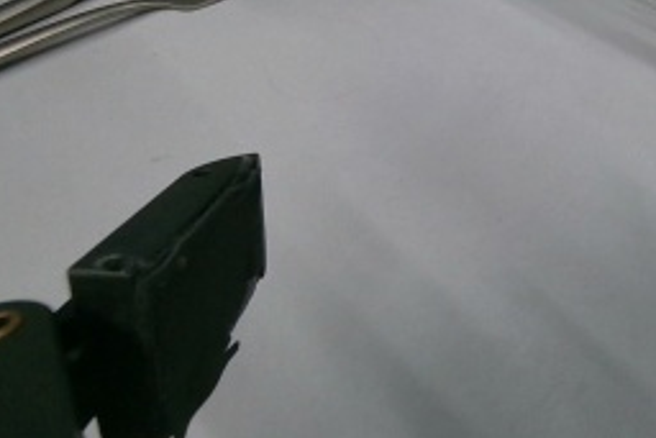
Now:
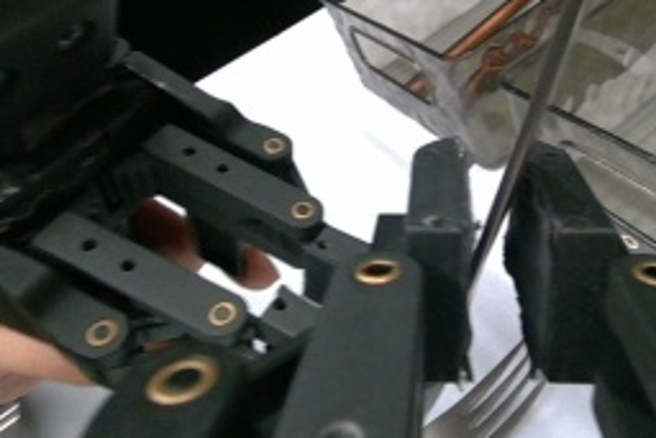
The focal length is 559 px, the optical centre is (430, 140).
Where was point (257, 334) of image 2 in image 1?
moved
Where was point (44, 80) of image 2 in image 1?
out of view
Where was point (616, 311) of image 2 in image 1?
on the gripper
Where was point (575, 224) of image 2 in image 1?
on the gripper
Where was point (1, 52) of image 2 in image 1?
out of view
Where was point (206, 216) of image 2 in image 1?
moved
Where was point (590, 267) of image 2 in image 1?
on the gripper
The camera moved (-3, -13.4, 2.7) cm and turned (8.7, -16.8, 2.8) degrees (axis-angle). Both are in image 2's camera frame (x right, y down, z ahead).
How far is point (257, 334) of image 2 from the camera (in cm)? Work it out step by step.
In image 1: it moved, so can't triangulate
Depth ~ 12.0 cm
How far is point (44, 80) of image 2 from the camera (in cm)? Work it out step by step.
In image 1: out of view, so can't triangulate
Depth ~ 12.9 cm
